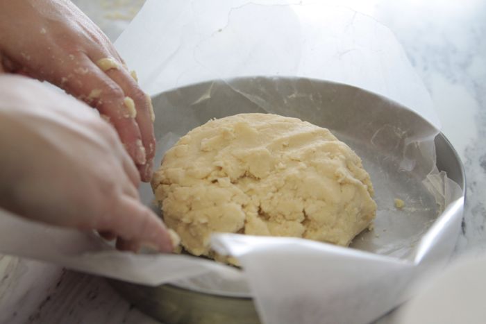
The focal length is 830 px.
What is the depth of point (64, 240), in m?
0.493
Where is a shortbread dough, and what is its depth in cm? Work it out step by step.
Position in the image: (264, 182)
Opposite edges: (153, 178), (372, 186)
Span in the image = sqrt((372 - 153)**2 + (186 - 178)**2) = 219 px
True span ~ 15.0 cm
Distance from the camera = focal length * true span / span in the image = 830 * 15.0 / 219 = 56.8 cm
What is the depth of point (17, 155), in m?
0.404
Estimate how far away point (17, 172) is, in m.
0.405
